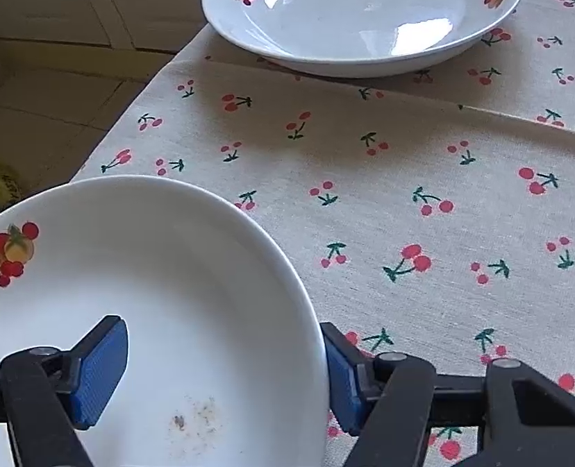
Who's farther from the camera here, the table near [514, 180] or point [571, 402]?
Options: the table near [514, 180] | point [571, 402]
the table near [514, 180]

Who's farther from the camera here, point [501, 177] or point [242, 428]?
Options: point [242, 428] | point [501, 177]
point [501, 177]

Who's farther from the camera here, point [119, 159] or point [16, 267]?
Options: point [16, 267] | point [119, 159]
point [119, 159]

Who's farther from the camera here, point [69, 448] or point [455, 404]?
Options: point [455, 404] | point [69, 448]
point [455, 404]

